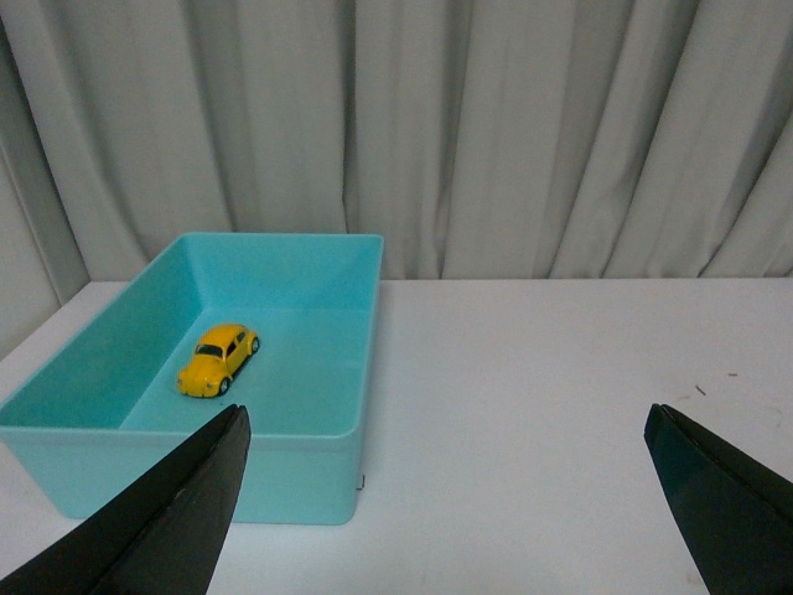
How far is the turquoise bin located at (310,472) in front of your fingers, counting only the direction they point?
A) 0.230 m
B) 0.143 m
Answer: B
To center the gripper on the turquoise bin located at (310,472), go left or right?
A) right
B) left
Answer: B
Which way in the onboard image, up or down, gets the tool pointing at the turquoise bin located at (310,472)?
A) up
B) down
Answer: B
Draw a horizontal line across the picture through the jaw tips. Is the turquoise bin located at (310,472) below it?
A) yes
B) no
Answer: A
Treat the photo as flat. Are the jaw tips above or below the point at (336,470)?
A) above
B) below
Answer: A
